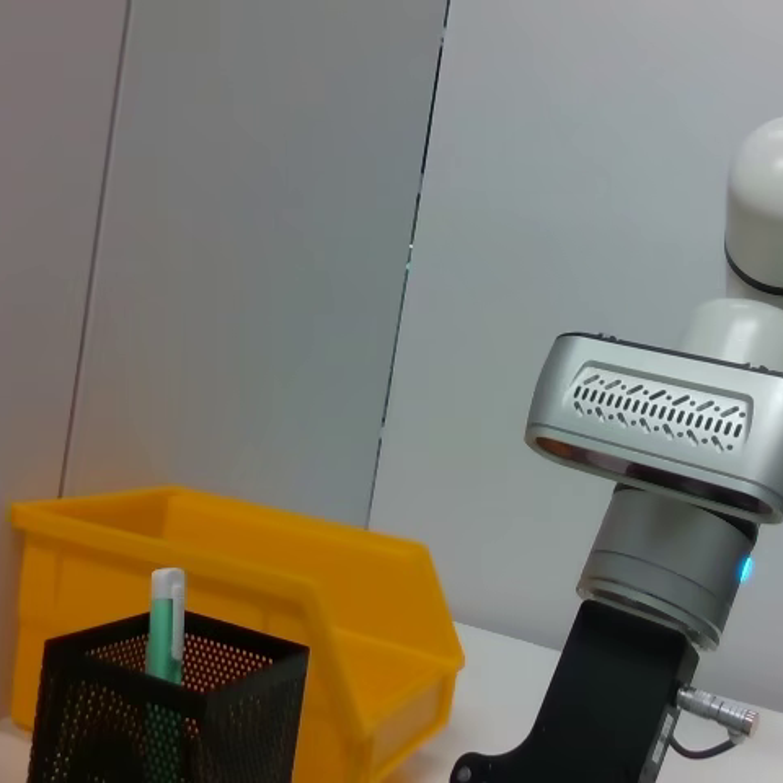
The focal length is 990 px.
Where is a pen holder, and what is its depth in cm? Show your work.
Pixel: (115, 725)
Opposite edges: (39, 698), (302, 698)
Apparent size = 302 - 39 = 263 px
True size ≈ 9.5 cm
Depth = focal length × true size / apparent size = 990 × 9.5 / 263 = 35.8 cm
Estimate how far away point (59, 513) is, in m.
0.54
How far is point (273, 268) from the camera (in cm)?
71.1
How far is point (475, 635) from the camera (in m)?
0.85
